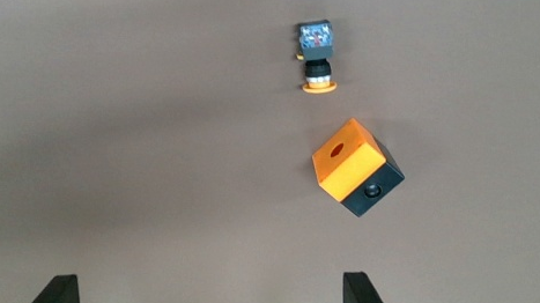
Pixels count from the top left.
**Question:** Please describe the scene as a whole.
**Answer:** A plain grey surface fills the view, with soft shading on its left side. Two objects rest on it: a small dark piece with a patterned blue face and an orange ring at its base, and below it a larger block-shaped object that is part orange and part dark, with a round mark on each of these parts. Two black gripper tips are visible along the bottom edge, and the left part of the surface is otherwise empty.

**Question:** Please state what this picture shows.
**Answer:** The picture shows an orange and dark block-shaped object and a smaller dark, silver and orange object with a patterned blue face on a plain grey surface, with two black gripper tips at the bottom edge.

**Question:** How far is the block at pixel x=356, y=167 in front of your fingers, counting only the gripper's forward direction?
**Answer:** 319 millimeters

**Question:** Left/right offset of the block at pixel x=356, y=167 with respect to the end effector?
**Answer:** 139 millimeters to the right

